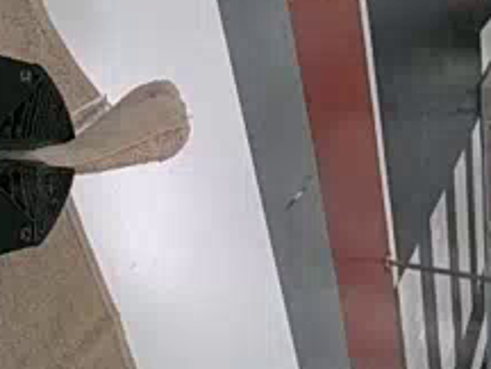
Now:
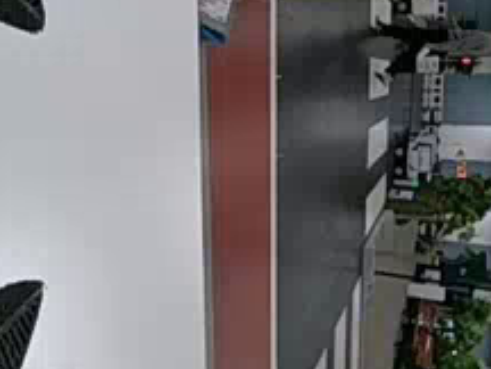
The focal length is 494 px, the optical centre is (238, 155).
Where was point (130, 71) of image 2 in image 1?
out of view
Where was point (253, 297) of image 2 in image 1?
[357, 142]
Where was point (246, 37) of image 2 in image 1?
out of view
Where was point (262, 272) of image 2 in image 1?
[364, 116]
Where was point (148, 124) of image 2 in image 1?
out of view
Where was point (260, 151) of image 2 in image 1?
out of view
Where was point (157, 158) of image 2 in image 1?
out of view
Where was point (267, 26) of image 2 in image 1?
out of view
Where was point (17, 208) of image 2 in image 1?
out of view
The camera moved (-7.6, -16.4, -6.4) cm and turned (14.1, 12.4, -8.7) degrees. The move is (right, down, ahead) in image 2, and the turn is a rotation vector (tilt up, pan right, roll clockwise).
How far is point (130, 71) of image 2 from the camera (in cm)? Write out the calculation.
Same point in image 1: out of view, so can't triangulate
Depth ≈ 41.7 cm
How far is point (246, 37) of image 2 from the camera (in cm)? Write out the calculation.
Same point in image 1: out of view, so can't triangulate
Depth ≈ 279.9 cm
